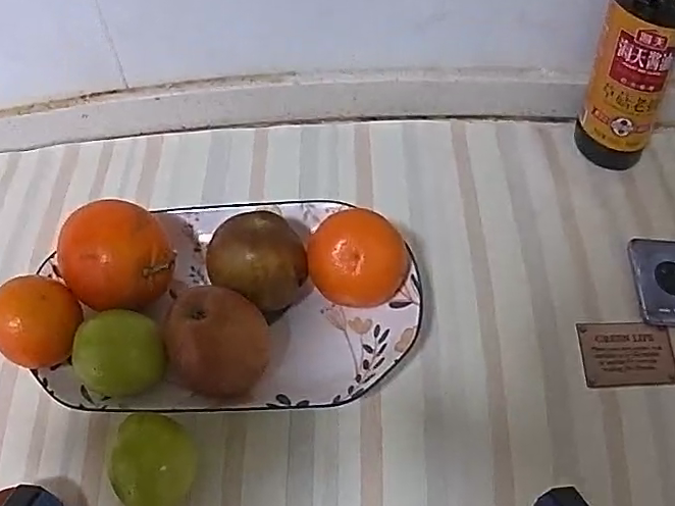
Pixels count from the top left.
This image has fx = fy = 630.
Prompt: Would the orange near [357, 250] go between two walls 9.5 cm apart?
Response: yes

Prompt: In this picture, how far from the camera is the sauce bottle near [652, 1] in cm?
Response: 33.9 cm

